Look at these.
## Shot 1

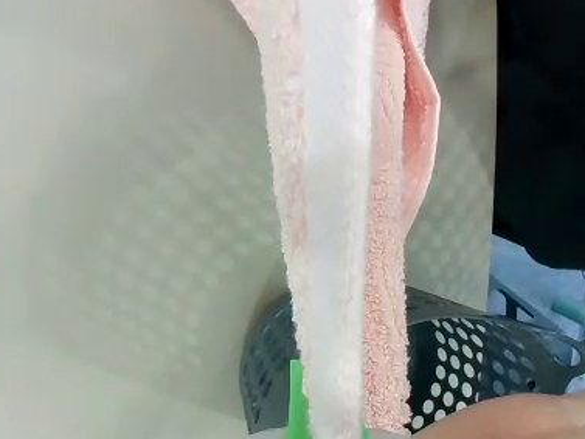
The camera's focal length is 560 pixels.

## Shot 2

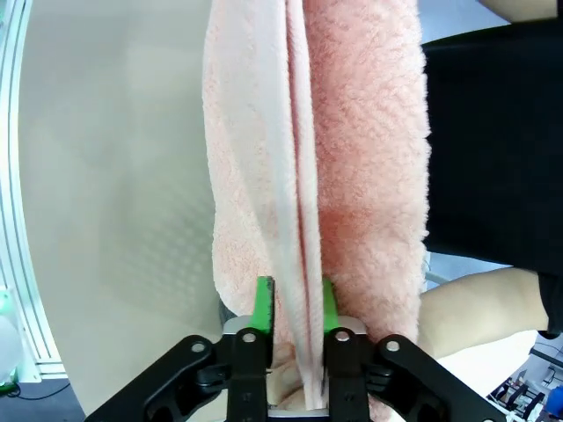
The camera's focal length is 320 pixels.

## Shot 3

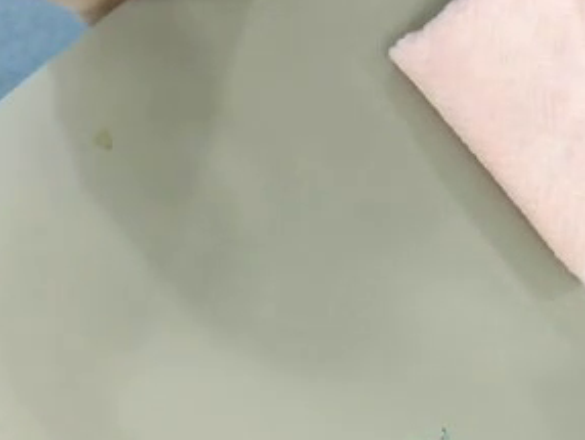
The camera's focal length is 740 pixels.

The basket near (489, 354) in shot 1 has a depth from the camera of 0.457 m.
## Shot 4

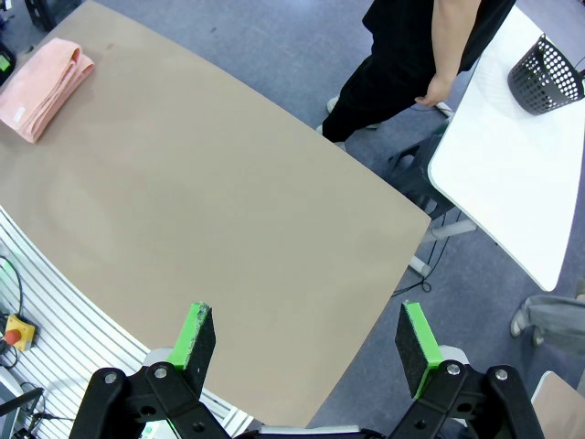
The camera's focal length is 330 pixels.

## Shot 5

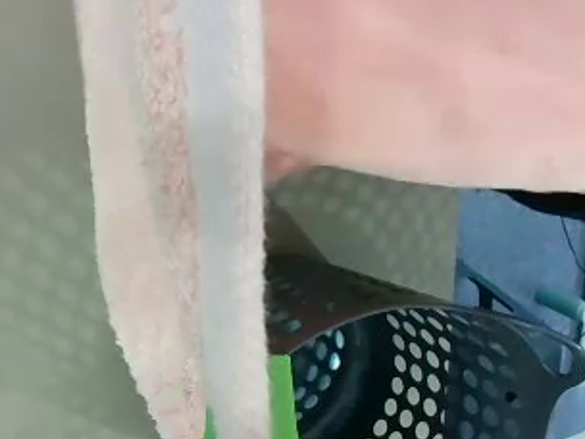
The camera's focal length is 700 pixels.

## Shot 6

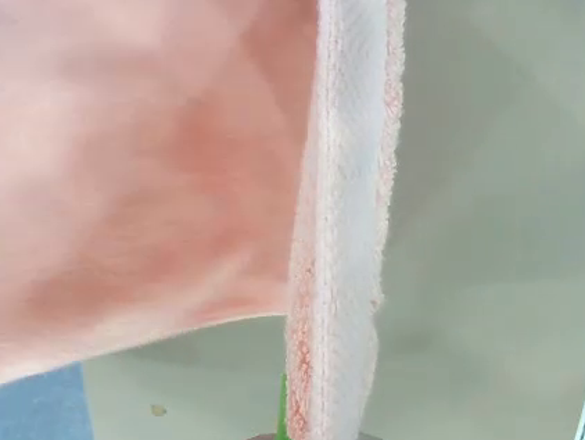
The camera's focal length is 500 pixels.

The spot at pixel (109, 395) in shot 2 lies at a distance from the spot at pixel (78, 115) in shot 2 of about 0.506 m.
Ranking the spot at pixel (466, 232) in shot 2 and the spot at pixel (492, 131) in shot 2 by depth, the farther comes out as the spot at pixel (466, 232) in shot 2.
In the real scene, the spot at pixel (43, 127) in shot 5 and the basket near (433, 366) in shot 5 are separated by 0.334 m, point to point.
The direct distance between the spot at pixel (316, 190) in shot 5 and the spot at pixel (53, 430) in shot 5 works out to 0.278 m.
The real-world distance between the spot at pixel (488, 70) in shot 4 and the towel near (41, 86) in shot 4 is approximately 1.361 m.
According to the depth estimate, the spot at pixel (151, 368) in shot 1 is 0.497 m from the camera.
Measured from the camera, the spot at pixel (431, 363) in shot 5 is 0.516 m away.
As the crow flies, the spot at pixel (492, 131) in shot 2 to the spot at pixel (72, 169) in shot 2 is 0.598 m.
